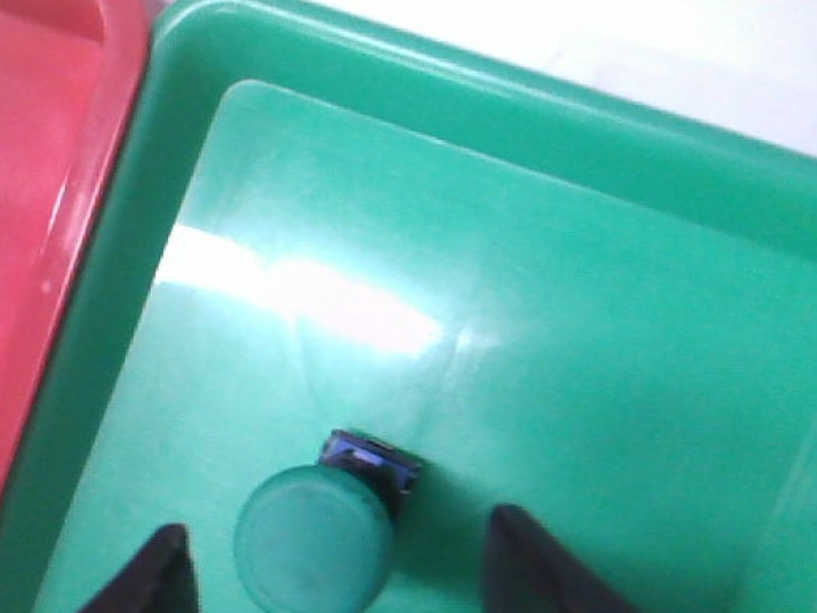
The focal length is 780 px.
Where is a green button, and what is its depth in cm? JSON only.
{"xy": [313, 539], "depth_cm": 18.2}
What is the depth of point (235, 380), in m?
0.26
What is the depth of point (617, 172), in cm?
23.1
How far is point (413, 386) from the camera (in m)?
0.25
